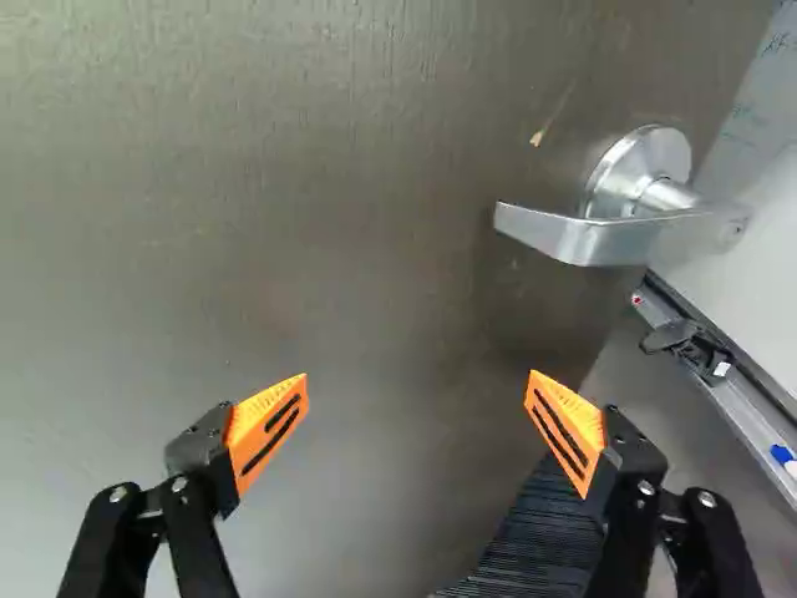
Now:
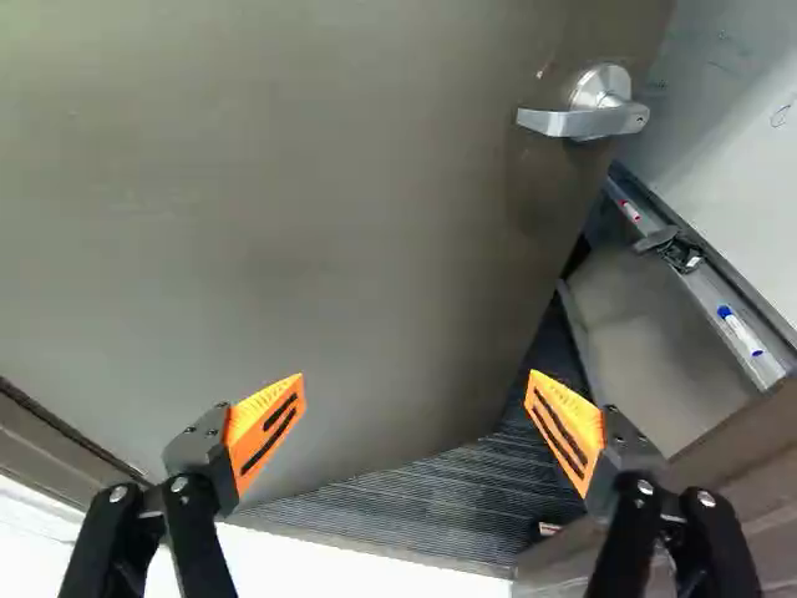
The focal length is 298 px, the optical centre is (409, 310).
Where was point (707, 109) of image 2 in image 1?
[715, 182]
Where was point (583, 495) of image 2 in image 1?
on the gripper
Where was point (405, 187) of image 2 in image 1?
[282, 338]
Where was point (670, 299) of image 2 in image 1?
[680, 393]
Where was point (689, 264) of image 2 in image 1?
[717, 372]
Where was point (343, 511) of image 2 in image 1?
out of view
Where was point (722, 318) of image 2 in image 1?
[781, 464]
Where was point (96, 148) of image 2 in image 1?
out of view
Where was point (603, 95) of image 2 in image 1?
[649, 180]
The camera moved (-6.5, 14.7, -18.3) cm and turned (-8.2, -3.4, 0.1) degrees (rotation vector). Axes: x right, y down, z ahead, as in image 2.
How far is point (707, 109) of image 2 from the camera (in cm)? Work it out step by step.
Same point in image 1: (715, 182)
Lens distortion: too large to triangulate
Depth ≈ 69.4 cm
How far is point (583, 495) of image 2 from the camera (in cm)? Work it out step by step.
Same point in image 1: it moves with the camera, so can't triangulate
Depth ≈ 12.5 cm
